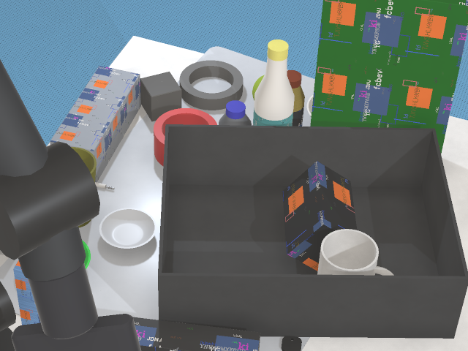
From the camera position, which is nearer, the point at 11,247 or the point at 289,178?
the point at 11,247

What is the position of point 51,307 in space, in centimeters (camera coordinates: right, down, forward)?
(-17.5, 12.6, 104.7)

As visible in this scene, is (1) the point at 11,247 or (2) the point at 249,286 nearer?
(1) the point at 11,247

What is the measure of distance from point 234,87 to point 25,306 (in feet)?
2.029

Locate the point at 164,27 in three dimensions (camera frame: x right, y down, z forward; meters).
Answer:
(-0.217, -0.464, 3.431)

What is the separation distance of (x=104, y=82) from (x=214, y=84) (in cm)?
21.1

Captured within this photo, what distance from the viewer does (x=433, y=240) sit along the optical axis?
5.251 feet

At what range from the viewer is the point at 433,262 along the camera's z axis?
1.585 meters

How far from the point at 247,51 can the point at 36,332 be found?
92.06 inches

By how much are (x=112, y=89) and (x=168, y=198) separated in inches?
8.63

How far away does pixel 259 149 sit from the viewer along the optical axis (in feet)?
5.393

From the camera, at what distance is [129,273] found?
1556mm

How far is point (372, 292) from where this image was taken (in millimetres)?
1420

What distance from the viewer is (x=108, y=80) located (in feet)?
5.807

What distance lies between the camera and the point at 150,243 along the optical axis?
159.9cm

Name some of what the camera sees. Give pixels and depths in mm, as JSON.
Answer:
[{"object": "cube", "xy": [159, 94], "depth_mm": 1773}]

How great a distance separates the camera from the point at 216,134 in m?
1.622
